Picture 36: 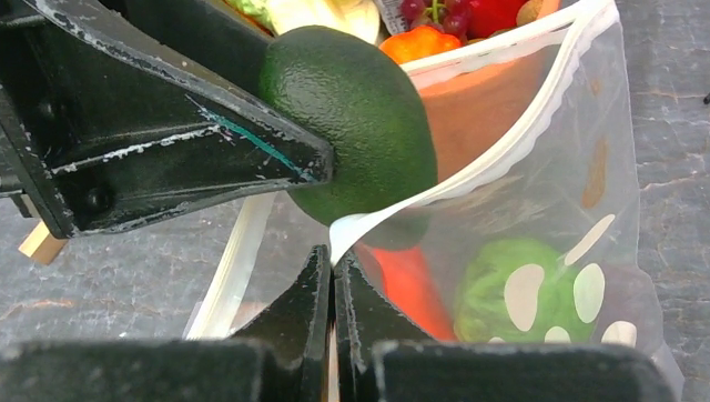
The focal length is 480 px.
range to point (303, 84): 15 cm
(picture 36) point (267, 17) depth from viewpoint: 37 cm
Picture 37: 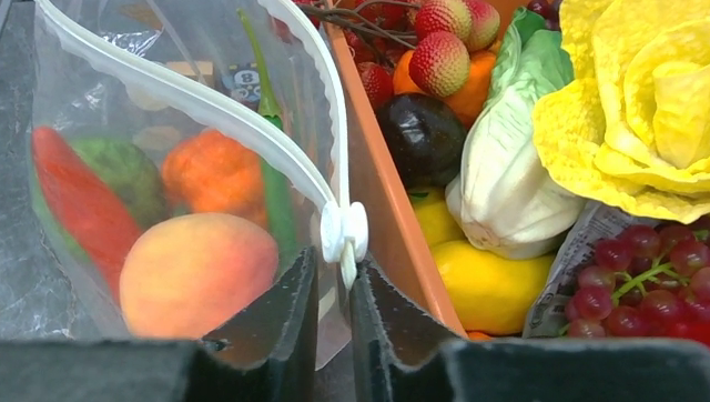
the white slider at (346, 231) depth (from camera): 13 cm
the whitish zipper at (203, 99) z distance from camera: 13 cm
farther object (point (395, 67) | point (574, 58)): Point (395, 67)
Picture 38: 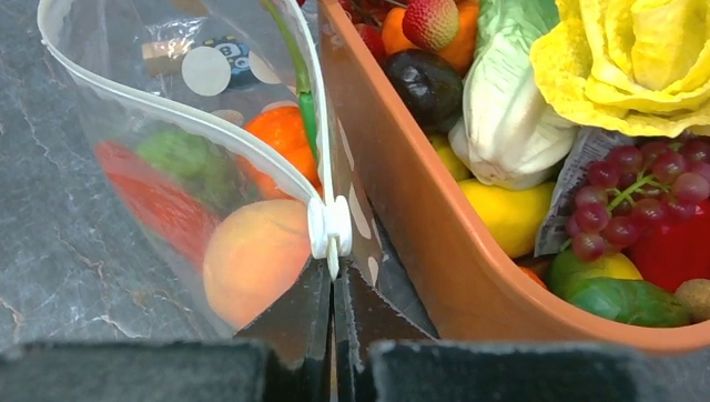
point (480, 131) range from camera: 30 cm
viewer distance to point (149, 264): 38 cm
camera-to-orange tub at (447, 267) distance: 28 cm
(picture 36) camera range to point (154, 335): 43 cm
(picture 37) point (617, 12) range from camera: 23 cm
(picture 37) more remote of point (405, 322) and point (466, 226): Point (466, 226)
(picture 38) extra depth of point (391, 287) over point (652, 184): 9 cm
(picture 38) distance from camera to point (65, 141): 45 cm
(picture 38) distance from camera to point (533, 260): 34 cm
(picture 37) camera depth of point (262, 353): 7 cm
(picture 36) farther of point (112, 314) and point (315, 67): Point (112, 314)
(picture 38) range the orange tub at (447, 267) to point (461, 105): 11 cm
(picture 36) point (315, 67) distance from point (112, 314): 41 cm
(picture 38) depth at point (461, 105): 32 cm
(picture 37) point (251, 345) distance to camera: 7 cm
